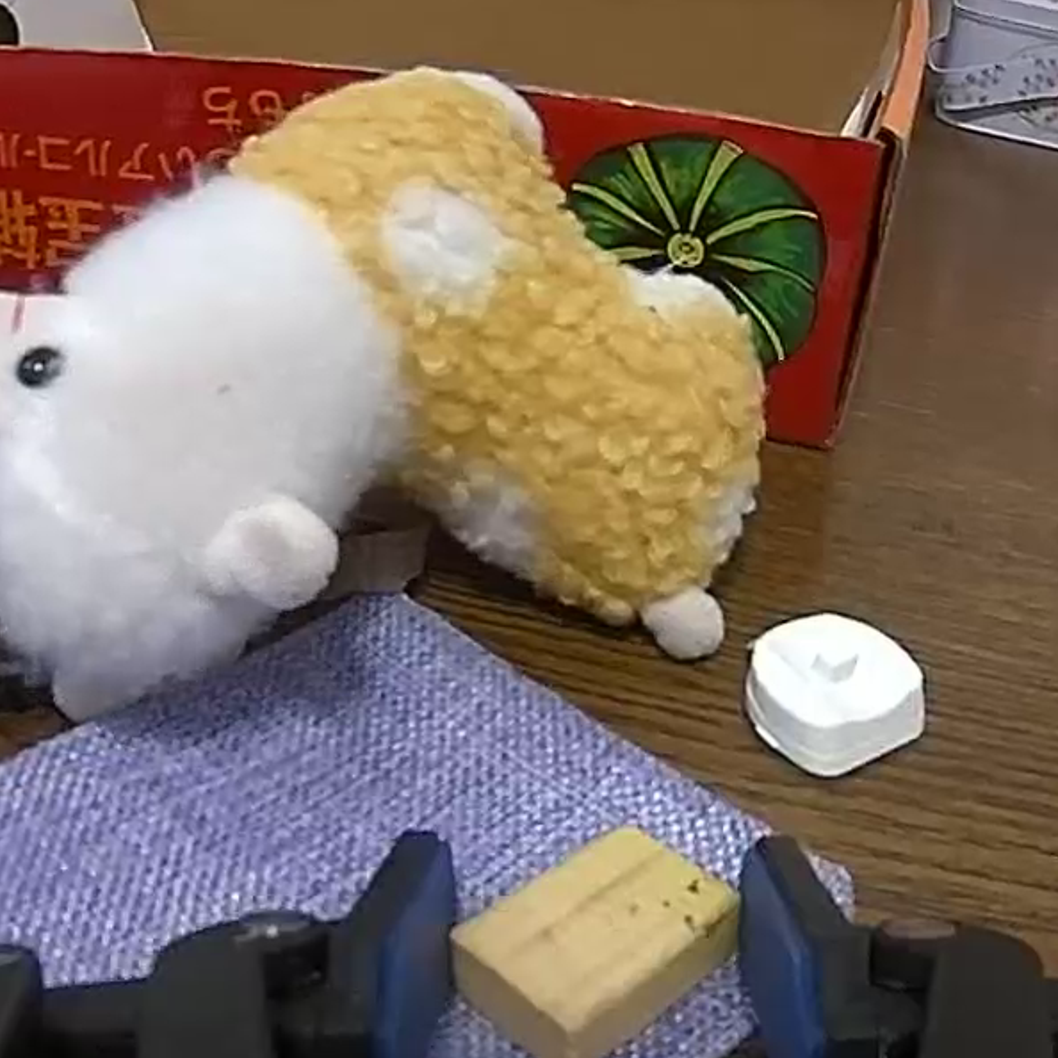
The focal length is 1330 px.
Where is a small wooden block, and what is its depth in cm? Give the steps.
Position in the image: (595, 948)
Edges: (490, 1023), (704, 872)
Size in the image = √((704 − 490)² + (1023 − 872)²) = 262 px
True size ≈ 3.0 cm
Distance = focal length × true size / size in the image = 1330 × 3.0 / 262 = 15.2 cm
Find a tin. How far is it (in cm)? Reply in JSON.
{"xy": [1057, 73], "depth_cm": 50.6}
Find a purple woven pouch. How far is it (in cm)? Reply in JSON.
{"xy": [276, 821], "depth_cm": 17.7}
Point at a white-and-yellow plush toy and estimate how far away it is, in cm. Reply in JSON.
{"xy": [330, 378], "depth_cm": 17.6}
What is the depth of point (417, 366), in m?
0.187
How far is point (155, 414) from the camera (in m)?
0.161
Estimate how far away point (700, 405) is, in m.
0.207
